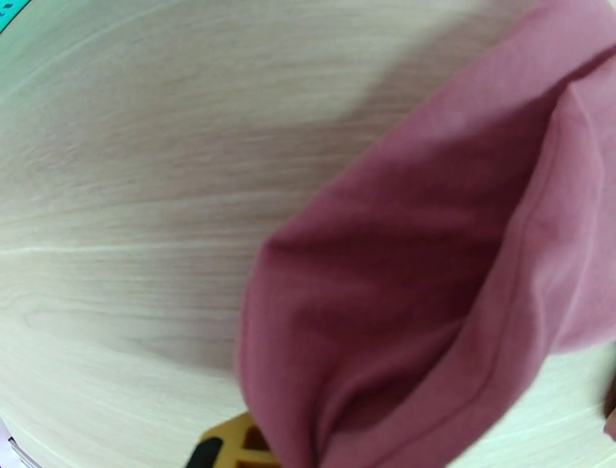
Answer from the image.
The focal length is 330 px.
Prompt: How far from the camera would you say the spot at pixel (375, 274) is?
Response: approximately 8.9 centimeters

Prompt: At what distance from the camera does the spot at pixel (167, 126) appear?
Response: approximately 9.2 centimeters

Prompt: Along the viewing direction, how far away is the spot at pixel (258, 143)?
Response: approximately 9.0 centimeters

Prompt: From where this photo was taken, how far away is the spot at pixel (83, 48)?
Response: approximately 8.9 centimeters

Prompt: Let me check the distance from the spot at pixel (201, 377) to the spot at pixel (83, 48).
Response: approximately 14.6 centimeters

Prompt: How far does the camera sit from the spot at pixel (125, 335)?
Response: approximately 11.0 centimeters

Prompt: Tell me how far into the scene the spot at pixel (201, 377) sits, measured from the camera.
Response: approximately 10.8 centimeters

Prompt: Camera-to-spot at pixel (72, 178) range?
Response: approximately 10.0 centimeters

